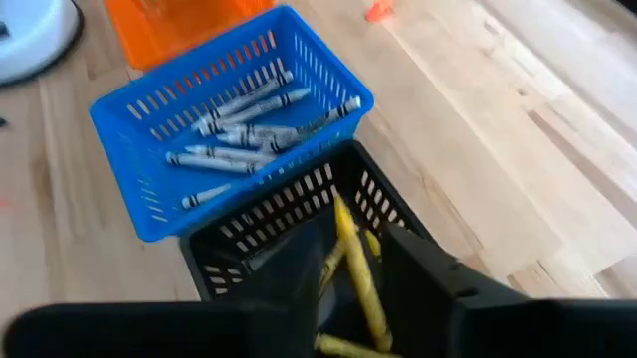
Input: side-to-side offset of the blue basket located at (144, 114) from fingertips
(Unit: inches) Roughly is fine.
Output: 6 to the left
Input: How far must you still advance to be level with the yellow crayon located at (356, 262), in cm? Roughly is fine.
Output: 6
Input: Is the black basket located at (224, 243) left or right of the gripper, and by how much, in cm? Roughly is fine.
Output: 7 to the left
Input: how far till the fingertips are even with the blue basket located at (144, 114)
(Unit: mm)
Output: 137
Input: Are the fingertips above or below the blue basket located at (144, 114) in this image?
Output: below
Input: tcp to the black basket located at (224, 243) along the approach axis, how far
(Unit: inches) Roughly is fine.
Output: 3
